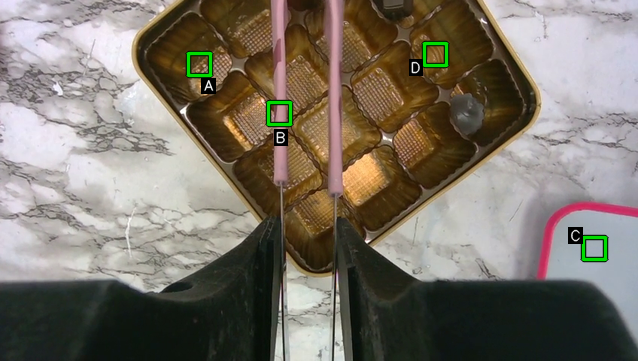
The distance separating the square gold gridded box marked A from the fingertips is 15.3 centimetres.
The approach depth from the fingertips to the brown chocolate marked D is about 12.4 centimetres.
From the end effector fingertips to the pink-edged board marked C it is 21.1 centimetres.
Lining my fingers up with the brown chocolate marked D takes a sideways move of 8.2 centimetres right.
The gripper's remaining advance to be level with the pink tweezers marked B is 3.1 centimetres.
